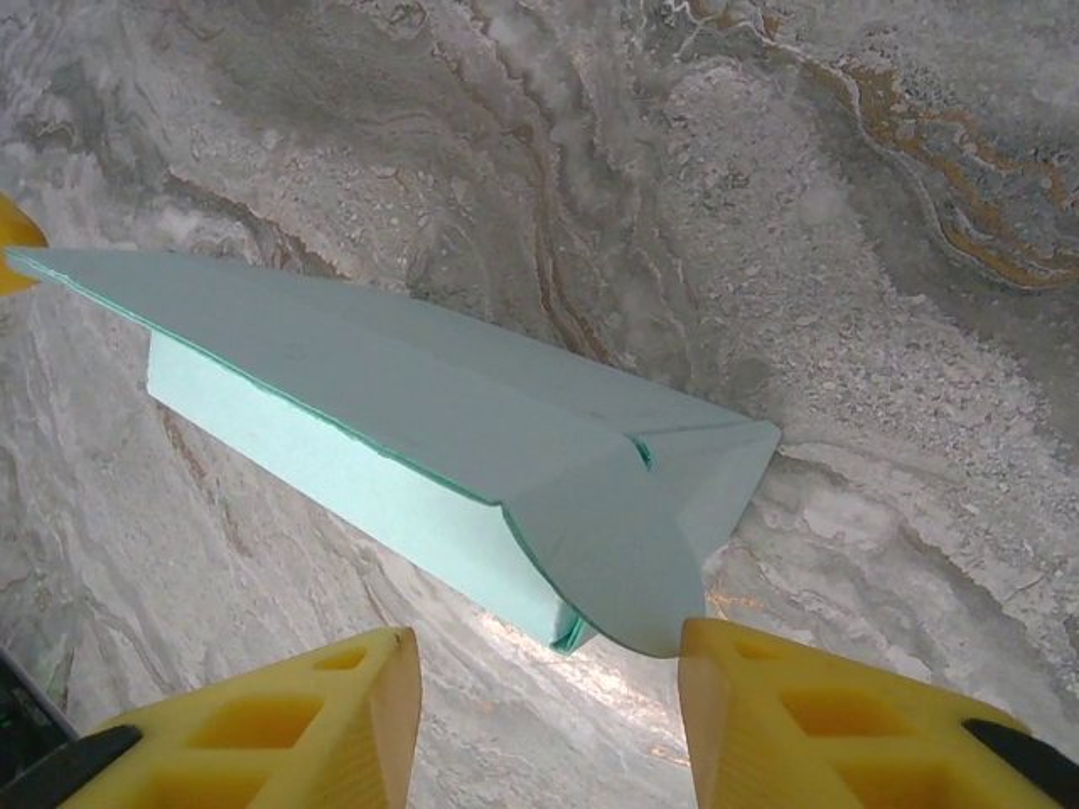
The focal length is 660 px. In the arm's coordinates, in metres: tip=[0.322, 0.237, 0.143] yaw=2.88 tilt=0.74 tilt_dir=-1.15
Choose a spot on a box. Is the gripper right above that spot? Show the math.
Box: pixel (422, 422)
Where the gripper would land: (754, 555)
Error right in the picture ≈ -0.018 m
Error up in the picture ≈ 0.033 m
Picture right, in the arm's axes = (cos(yaw), sin(yaw)) = (cos(2.88), sin(2.88)) = (-0.966, 0.259)
Picture up, in the arm's axes = (-sin(yaw), cos(yaw)) = (-0.259, -0.966)
Move = error right × picture right + error up × picture up = -0.018 × (-0.966, 0.259) + 0.033 × (-0.259, -0.966) = (0.009, -0.037) m
Goal = tip + move = (0.322, 0.237) + (0.009, -0.037) = (0.331, 0.200) m
Distance to move = √(0.009² + (-0.037)²) = 0.038 m
Lined up (within 0.02 m)? 0.038 ≥ 0.02, so no
